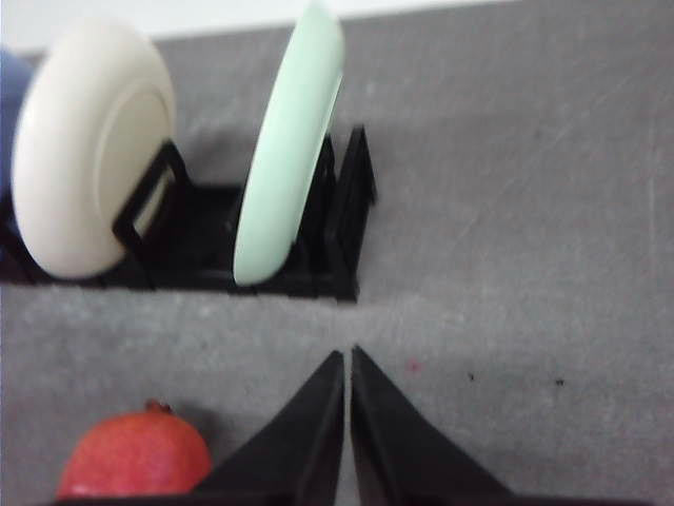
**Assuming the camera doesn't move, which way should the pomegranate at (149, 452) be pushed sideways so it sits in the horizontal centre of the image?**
Right

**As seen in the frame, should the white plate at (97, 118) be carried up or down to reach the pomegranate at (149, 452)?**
Down

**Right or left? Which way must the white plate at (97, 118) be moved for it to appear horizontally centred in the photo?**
Right

